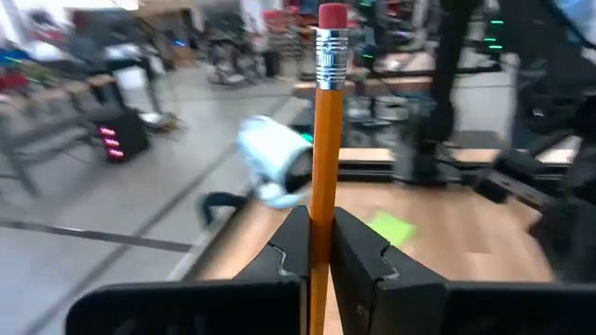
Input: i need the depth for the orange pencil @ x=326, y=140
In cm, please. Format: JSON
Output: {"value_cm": 8.3}
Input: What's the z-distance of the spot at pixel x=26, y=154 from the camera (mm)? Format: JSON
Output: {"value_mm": 3121}
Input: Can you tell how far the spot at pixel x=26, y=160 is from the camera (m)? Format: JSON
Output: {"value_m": 3.102}
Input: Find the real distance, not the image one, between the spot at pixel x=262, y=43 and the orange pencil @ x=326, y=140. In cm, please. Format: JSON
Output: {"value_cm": 620.0}
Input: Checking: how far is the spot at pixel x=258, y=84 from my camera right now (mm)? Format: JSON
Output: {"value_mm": 5788}
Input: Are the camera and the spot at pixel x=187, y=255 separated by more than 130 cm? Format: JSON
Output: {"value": true}
